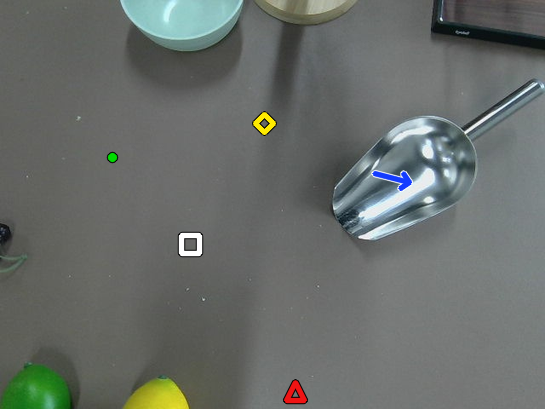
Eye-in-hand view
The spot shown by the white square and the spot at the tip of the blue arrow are 235mm apart.
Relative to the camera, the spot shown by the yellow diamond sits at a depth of 441mm.
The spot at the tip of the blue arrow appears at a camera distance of 402mm.
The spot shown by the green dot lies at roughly 434mm from the camera.
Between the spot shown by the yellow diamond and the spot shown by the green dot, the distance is 172mm.
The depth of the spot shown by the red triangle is 385mm.
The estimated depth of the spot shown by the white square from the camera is 414mm.
